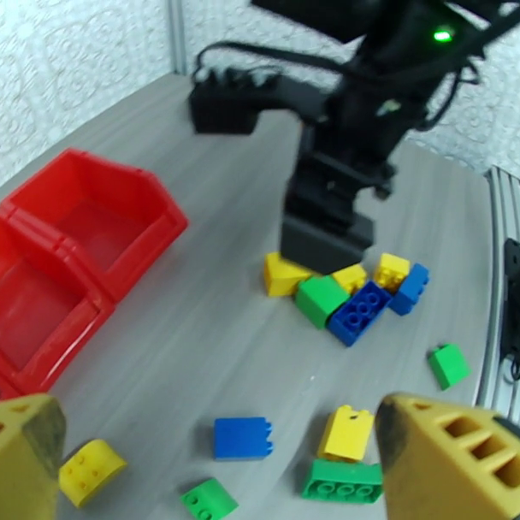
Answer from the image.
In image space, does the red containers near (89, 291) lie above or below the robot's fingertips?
Above.
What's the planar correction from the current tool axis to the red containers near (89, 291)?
Left 110 millimetres, then down 87 millimetres.
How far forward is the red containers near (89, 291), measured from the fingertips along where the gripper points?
195 millimetres.
